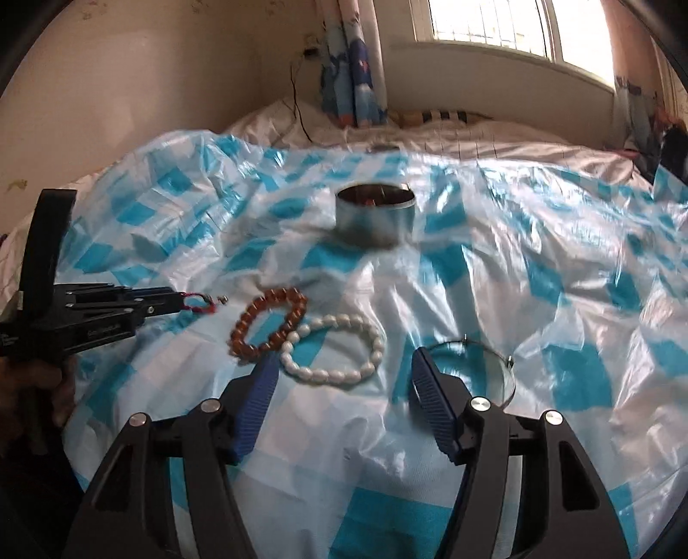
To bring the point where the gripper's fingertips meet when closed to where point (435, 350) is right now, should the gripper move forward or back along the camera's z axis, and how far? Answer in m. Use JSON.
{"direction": "forward", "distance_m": 0.031}

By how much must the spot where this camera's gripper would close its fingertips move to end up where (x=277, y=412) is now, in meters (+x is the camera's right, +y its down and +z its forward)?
(-0.039, 0.034, 0.005)

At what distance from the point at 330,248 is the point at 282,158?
52.4cm

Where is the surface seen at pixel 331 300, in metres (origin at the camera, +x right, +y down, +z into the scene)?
(-0.011, 0.010, 0.212)

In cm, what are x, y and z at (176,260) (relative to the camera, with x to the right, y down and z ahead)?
(-20.6, -3.4, 27.3)

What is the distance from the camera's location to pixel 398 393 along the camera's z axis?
0.455 ft

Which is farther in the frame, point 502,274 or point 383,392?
point 502,274

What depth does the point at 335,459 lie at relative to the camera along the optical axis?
4.18 inches

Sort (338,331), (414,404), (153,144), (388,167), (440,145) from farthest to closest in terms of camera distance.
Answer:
(440,145), (388,167), (153,144), (338,331), (414,404)

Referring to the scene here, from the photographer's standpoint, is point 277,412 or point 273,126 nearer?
point 277,412

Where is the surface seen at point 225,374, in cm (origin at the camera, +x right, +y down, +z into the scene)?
(-8.1, 5.8, 15.7)

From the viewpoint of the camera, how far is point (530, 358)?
0.453 ft

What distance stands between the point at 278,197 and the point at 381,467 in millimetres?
407

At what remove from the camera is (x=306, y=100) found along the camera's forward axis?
2.717ft

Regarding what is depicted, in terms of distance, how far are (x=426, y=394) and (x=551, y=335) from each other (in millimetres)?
132

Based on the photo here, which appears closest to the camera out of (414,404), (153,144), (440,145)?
(414,404)

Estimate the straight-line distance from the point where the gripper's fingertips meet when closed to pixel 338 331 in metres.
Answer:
0.060

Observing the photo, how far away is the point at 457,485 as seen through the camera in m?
0.087

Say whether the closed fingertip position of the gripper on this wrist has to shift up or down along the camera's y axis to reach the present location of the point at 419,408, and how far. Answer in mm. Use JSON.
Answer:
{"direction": "down", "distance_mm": 28}

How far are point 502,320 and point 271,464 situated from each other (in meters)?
0.170

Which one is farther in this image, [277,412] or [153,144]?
[153,144]

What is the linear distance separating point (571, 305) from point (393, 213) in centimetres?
20.3

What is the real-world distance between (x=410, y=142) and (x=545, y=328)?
29.13 inches

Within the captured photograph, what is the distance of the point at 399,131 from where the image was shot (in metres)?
0.789

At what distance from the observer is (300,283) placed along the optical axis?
9.23 inches

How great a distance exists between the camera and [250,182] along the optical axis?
0.453 metres

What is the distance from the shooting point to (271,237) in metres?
0.316
